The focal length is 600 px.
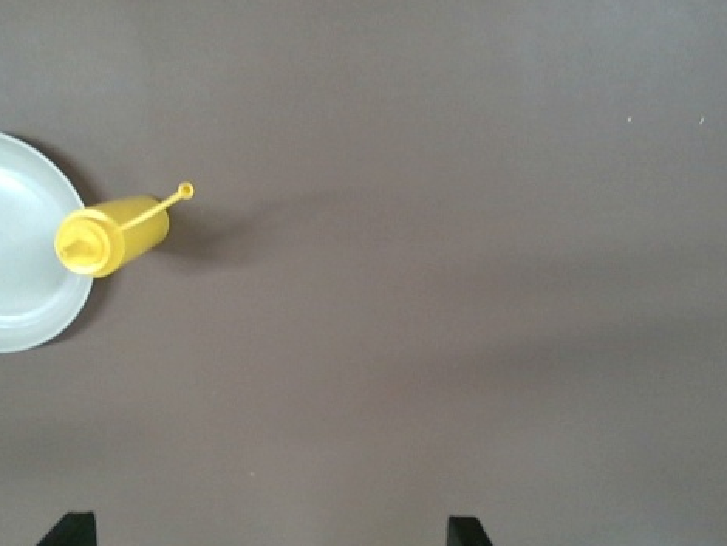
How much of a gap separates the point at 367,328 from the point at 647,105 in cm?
31.6

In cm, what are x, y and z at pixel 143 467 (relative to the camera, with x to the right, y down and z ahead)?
(-22.5, 19.9, 58.4)

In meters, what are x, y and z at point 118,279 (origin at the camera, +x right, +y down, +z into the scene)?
(-0.229, 0.006, 0.542)

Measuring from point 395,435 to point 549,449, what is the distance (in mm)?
160

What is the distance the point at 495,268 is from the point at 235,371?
0.872 ft

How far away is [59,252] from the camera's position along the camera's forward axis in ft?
1.254

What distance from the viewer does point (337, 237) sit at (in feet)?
1.806

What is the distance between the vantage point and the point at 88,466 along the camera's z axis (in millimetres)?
578

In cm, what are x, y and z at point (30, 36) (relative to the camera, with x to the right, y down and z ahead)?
(-28.2, -20.1, 49.6)

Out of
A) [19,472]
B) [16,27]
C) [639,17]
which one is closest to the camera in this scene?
[16,27]

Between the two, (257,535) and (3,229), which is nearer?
(3,229)

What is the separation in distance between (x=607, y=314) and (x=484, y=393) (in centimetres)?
13.8

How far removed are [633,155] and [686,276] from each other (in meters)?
0.128

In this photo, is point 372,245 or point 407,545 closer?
point 372,245

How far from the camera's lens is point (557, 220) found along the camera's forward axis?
1.859 feet

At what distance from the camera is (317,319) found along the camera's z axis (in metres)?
0.565

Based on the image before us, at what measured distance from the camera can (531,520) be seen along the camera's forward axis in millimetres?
631

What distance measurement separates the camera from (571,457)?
61.9cm

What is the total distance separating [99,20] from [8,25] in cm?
7.7

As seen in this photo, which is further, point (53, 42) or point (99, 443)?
point (99, 443)

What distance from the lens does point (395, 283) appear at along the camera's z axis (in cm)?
56.4

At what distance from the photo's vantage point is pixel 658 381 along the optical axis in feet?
1.998

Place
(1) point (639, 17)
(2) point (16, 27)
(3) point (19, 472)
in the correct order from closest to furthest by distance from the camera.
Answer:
(2) point (16, 27), (1) point (639, 17), (3) point (19, 472)
